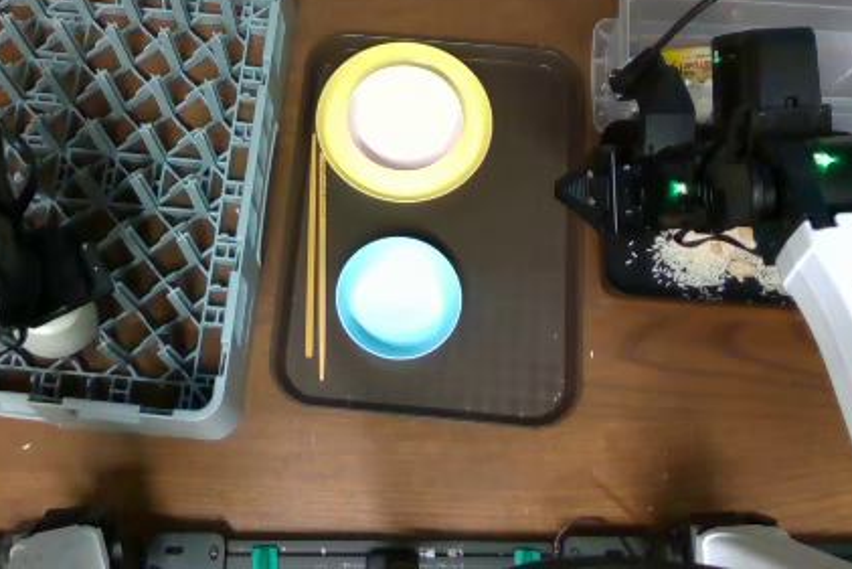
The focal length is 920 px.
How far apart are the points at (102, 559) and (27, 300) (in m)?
0.200
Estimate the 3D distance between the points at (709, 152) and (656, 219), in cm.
6.6
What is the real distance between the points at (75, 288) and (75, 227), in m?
0.059
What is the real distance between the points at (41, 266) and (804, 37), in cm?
53.9
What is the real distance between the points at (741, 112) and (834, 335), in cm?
16.6
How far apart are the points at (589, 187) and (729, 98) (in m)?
0.185
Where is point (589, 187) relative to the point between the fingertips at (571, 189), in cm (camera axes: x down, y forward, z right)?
-0.2, -0.1, 1.5
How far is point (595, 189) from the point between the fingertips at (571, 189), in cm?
1.9
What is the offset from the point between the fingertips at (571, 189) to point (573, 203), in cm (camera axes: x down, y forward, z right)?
1.2, -3.0, -0.6
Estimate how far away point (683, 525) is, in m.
0.697
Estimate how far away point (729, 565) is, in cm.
63.1
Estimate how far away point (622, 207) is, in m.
0.662
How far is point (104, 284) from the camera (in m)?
0.723
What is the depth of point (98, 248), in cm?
72.9
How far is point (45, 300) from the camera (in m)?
0.700
